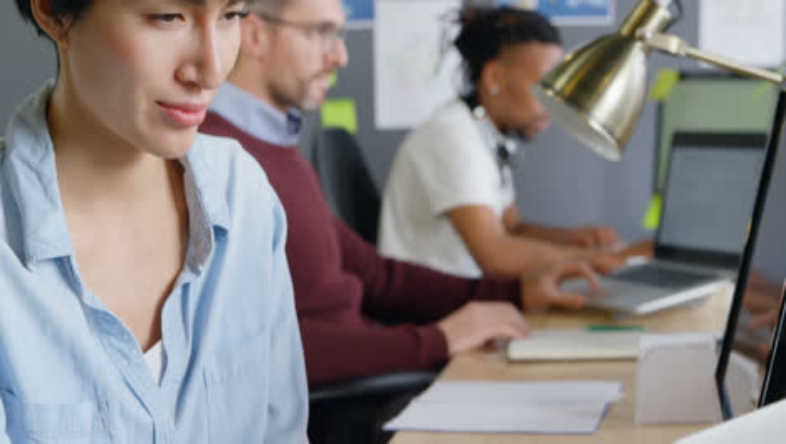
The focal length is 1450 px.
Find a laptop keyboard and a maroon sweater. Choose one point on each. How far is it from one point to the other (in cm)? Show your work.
Laptop keyboard: pixel (660, 276), depth ≈ 239.3 cm
Maroon sweater: pixel (355, 281), depth ≈ 223.5 cm
Difference in the image plane ≈ 50.1 cm
Depth difference = 239.3 - 223.5 = 15.8 cm
Distance = sqrt(difference in the image plane^2 + depth difference^2) = sqrt(50.1^2 + 15.8^2) = 52.5 cm
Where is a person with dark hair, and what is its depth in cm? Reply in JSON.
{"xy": [479, 157], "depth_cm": 272.5}
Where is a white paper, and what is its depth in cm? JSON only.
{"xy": [509, 407], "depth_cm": 179.9}
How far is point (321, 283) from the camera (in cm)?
213.6
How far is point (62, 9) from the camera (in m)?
1.525
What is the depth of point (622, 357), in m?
1.997
